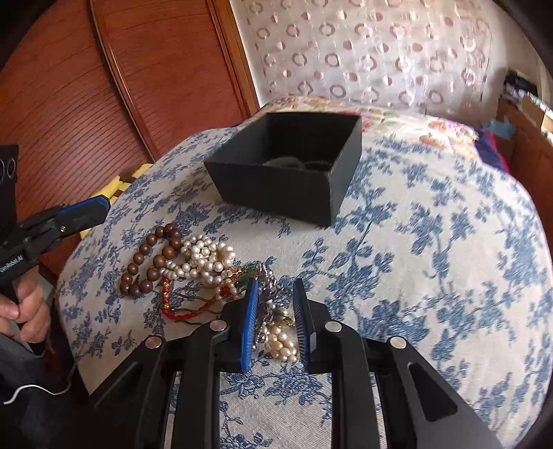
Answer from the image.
how far is it the blue-flowered bedspread near (432,242) to the spot at (311,254)
(in mm) Roughly is fine. -> 107
Quick check: how far is the spot at (198,230) from the spot at (127,196) in mm? Roughly is fine. -> 244
Compute the norm of the vector from the spot at (306,393) to the spot at (283,246). (in mm) Roughly is fine. -> 117
